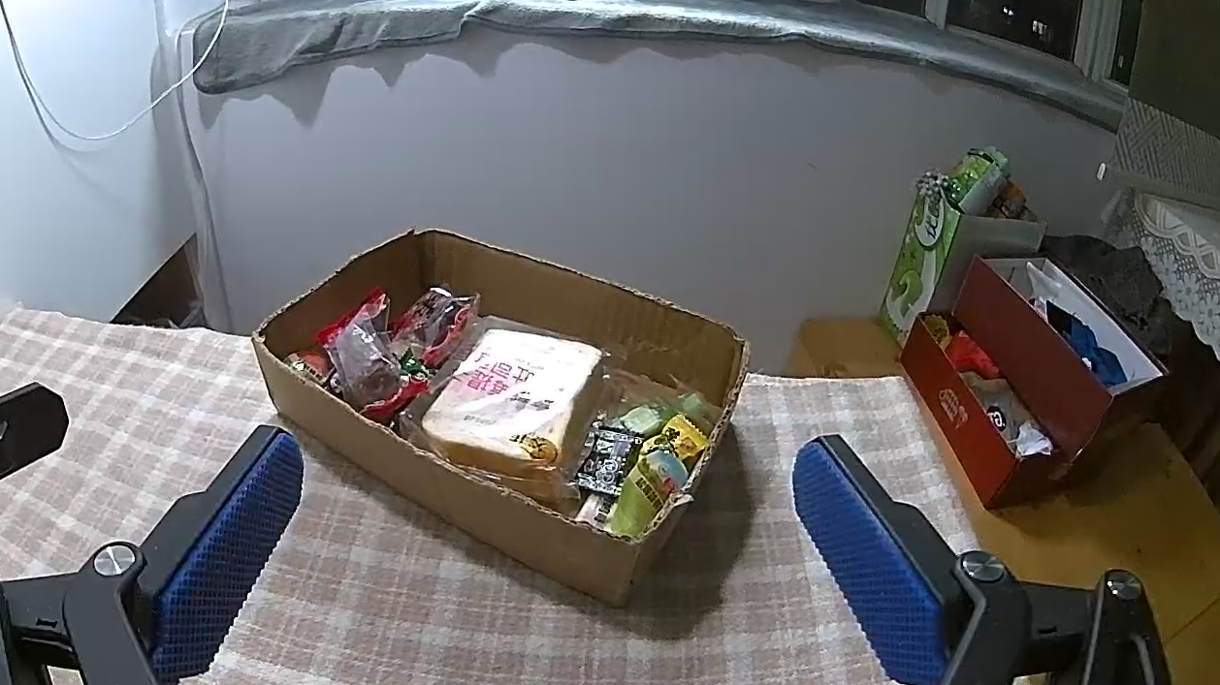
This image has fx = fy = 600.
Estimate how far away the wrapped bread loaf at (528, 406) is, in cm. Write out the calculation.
Physical size ≈ 7.9 cm
Endpoints: (453, 372), (585, 432)
Size in pixels = sqrt((585 - 453)^2 + (432 - 372)^2) = 145 px
Depth = focal length * physical size / size in pixels = 600 * 7.9 / 145 = 32.7 cm
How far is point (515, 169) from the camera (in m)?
0.766
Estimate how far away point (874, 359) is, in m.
0.780
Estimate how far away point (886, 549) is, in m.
0.072
